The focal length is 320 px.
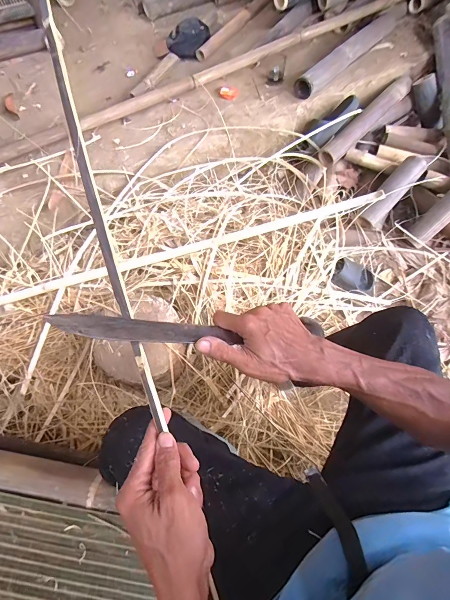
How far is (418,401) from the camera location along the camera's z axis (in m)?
0.356

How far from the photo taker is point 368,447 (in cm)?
51.9

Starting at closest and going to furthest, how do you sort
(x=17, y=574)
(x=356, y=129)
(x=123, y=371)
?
(x=17, y=574) → (x=123, y=371) → (x=356, y=129)

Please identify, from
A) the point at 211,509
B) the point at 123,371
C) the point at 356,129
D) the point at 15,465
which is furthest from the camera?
the point at 356,129

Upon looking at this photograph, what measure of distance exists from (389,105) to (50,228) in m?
1.287

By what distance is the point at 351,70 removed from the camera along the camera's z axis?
1.182m

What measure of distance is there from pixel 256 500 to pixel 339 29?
65.58 inches

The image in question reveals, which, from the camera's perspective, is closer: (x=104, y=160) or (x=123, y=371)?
(x=123, y=371)

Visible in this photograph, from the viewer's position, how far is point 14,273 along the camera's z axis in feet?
3.508

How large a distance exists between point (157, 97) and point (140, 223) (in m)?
0.448

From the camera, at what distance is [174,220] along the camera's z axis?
1078mm

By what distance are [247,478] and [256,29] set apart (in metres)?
1.614

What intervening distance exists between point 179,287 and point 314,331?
591mm

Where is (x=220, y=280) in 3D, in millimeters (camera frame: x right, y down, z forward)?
(-14, -62, 1001)

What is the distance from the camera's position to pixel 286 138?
48.01 inches

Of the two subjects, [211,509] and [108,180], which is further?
[108,180]

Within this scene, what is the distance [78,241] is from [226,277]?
0.523 meters

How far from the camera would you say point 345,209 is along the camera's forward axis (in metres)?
1.075

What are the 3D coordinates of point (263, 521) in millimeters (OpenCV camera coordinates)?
(54, 306, 443)

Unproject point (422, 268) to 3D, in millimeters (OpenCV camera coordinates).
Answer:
(703, -114, 1141)

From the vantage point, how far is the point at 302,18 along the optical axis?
50.68 inches

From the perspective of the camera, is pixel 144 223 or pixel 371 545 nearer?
pixel 371 545

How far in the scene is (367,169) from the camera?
4.038 feet
